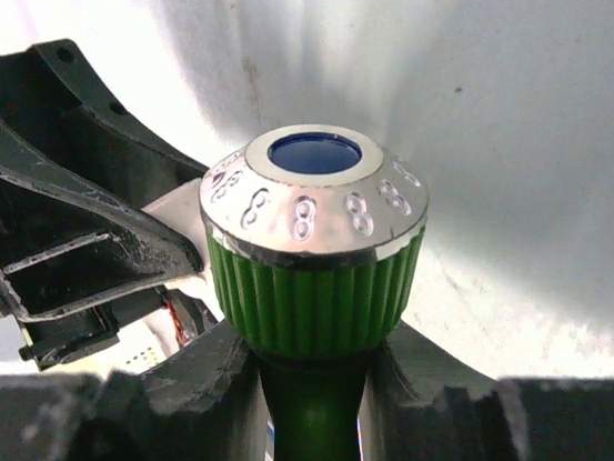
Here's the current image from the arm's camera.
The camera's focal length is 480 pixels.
1. Tell me the distance from the camera to the spot at pixel 418,4. [centimeters] A rough figure will do. Answer in a sentence.
I'd estimate 11 centimeters.
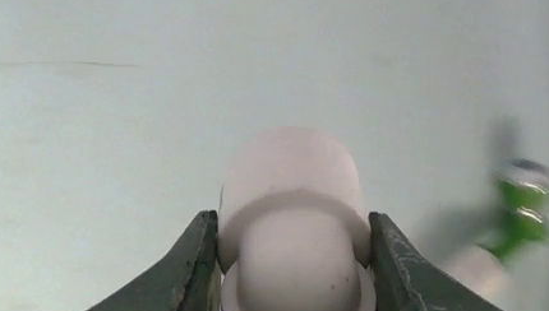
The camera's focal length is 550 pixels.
2. Tell me the distance from the camera to the spot at pixel 238,134. [centimeters] A rough figure will do. Answer in a sentence.
I'd estimate 29 centimeters.
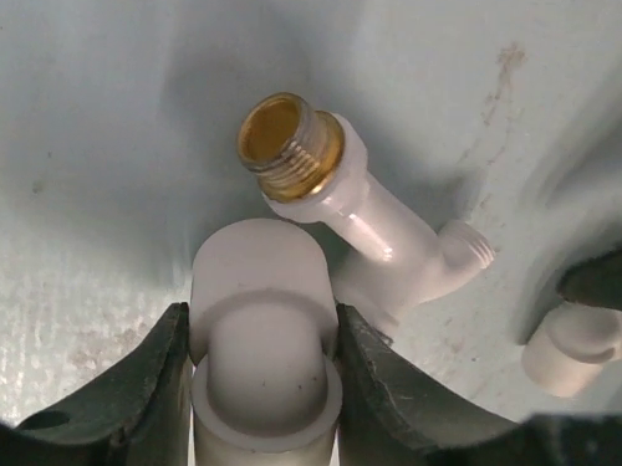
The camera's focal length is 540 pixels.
3. Tell me the distance from the camera to the spot at pixel 423,426. [centimeters] A rough figure will do. Answer in a sentence.
I'd estimate 7 centimeters.
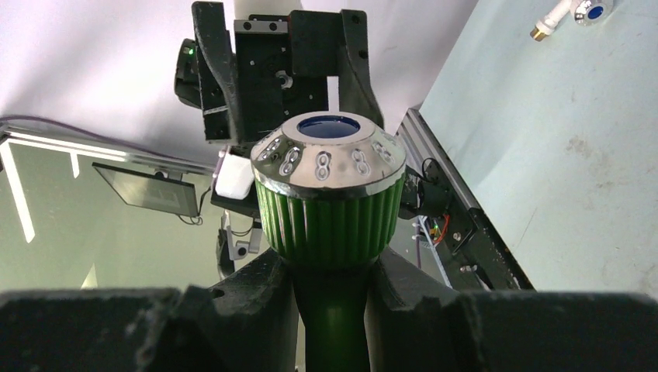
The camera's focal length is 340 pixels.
4. Tell me the distance from the camera to the spot at pixel 361,249. [centimeters] A rough figure will do. Answer in a sentence.
I'd estimate 8 centimeters.
